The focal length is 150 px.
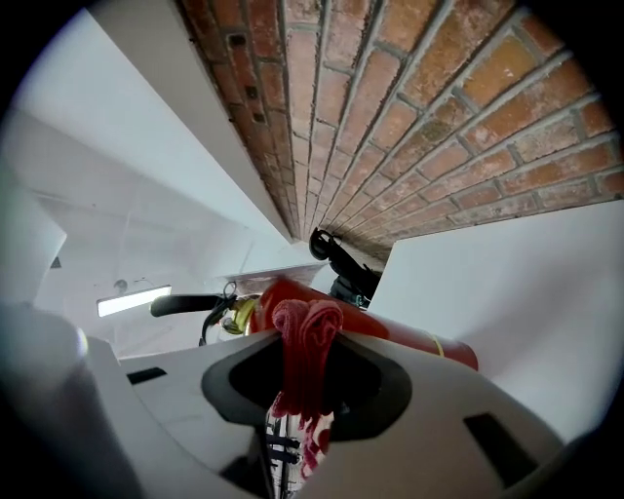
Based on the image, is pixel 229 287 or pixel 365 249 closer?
pixel 229 287

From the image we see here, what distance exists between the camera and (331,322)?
9.6 centimetres

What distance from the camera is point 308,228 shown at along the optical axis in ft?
4.548

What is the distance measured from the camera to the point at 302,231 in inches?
66.29

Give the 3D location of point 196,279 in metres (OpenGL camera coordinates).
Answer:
(-2.429, -0.458, -2.768)

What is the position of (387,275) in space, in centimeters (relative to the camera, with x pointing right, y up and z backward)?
(36.6, -7.9, -63.0)

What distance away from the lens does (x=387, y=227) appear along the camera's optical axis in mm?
599

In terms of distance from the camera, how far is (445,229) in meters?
0.373

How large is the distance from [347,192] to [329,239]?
60.5 centimetres

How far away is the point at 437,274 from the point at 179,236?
10.215 ft

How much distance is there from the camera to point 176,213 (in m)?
1.816

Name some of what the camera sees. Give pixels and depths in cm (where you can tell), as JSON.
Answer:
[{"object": "red cloth", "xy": [304, 343], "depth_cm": 8.9}, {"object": "red fire extinguisher", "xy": [395, 336]}]

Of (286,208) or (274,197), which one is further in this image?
(286,208)

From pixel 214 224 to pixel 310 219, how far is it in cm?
261.7

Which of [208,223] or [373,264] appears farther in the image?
[208,223]

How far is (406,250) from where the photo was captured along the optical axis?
0.561m

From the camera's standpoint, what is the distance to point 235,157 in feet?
1.180

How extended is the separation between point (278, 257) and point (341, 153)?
2535 millimetres
